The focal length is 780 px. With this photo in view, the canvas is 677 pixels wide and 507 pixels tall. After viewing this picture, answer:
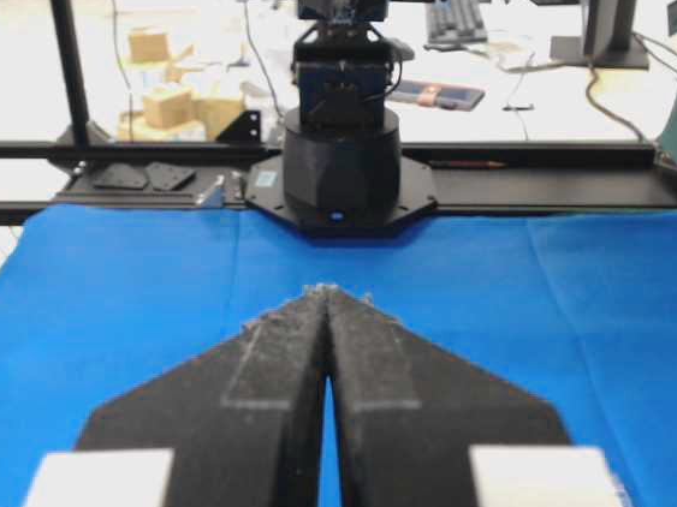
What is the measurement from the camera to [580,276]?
0.743m

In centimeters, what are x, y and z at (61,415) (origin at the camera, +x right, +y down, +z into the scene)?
(-20.1, 11.7, 56.2)

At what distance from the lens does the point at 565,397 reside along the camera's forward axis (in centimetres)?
58.6

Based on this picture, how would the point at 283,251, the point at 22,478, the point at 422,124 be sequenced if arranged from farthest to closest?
the point at 422,124, the point at 283,251, the point at 22,478

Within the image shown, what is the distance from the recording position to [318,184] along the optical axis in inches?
32.41

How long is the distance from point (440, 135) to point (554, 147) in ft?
0.839

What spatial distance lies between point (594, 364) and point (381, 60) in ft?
1.183

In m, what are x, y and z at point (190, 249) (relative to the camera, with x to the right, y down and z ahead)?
(-0.148, -0.004, 0.783)

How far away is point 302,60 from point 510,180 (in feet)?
1.033

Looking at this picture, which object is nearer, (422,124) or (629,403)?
(629,403)

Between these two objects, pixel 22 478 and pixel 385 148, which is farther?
pixel 385 148

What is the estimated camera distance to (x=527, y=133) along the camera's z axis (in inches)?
48.42

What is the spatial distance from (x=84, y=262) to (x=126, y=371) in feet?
0.623

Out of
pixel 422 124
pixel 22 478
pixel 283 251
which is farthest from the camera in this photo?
pixel 422 124

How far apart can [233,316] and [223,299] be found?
0.030m

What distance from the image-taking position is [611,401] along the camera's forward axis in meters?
0.582

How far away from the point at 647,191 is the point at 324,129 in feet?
1.310

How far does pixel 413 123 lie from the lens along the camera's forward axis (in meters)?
1.269

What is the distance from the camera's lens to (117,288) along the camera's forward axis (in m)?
0.715

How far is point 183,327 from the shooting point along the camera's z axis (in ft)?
2.169

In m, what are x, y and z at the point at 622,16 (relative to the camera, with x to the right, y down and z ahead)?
(0.610, -0.510, 1.700)

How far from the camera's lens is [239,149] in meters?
0.995
